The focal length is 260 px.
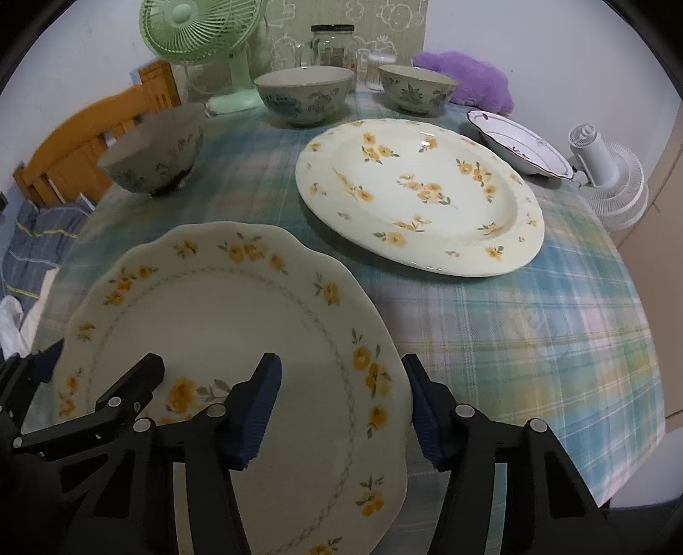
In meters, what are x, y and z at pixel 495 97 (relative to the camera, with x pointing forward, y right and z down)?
(0.346, 0.312, -0.387)

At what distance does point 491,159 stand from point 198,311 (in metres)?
0.277

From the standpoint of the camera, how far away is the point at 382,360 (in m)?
0.104

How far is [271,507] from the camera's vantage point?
0.088 m

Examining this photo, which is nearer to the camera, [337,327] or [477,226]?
[337,327]

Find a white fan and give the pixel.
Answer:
(610,183)

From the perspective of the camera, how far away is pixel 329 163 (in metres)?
0.182

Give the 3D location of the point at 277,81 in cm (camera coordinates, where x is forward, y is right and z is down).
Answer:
(25.9, -8.2, -27.9)

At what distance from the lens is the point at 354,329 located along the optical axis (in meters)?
0.115

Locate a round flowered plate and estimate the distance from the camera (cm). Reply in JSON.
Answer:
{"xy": [421, 192], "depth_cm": 20.4}

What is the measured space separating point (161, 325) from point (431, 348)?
16.0 centimetres

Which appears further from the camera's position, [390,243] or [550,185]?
[550,185]

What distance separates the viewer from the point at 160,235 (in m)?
0.186

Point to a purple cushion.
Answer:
[469,81]

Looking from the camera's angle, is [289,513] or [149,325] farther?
[149,325]

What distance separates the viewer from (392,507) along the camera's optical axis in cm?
7.2

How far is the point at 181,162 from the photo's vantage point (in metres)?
0.188

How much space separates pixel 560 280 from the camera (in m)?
0.168

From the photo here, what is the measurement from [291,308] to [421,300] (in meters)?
0.079

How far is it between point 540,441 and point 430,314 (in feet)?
0.347
